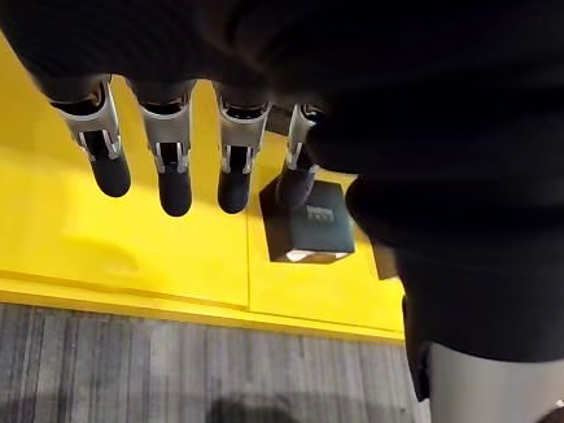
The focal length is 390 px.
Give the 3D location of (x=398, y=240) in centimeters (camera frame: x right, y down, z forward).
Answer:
(1.9, 0.5, 6.5)

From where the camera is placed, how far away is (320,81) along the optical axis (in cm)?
6.0

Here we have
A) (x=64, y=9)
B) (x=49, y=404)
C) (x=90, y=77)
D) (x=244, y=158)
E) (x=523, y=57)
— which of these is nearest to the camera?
(x=523, y=57)

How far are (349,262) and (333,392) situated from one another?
312 millimetres

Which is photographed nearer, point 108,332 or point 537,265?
point 537,265

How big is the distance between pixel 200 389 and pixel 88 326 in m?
0.195

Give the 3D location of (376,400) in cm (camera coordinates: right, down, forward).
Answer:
(19.0, 38.5, 76.6)

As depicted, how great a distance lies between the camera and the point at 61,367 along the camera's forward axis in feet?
1.569

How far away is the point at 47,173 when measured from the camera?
37.5 cm

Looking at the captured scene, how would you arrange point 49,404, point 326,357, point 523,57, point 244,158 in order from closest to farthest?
point 523,57 → point 244,158 → point 49,404 → point 326,357

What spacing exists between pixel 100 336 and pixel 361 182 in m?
0.560

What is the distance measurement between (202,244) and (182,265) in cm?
3.7

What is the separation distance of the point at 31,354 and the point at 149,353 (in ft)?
0.512

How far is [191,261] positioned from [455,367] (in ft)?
1.237

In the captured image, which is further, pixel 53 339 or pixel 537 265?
pixel 53 339

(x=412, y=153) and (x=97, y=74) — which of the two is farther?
(x=97, y=74)

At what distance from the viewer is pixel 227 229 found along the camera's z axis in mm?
469

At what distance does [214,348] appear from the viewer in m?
0.612

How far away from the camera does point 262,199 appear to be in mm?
517

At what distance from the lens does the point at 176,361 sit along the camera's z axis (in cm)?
56.8

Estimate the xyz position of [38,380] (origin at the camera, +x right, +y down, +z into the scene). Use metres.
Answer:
(-0.318, 0.219, 0.456)

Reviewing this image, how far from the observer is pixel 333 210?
520 millimetres

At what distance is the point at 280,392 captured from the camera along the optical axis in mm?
648
